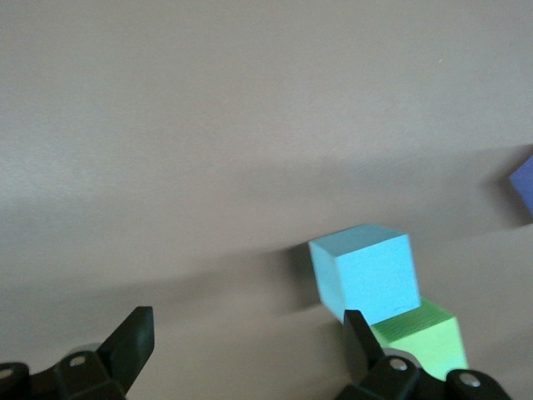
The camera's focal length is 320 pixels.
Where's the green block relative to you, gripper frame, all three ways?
0.133 metres right, 0.046 metres down and 0.082 metres forward

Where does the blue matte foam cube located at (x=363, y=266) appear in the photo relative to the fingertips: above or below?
above

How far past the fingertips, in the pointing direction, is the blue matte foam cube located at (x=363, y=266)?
0.066 metres

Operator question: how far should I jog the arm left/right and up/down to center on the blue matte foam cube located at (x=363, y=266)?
0.077 metres right and 0.012 metres up

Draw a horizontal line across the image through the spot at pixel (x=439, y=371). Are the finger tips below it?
no

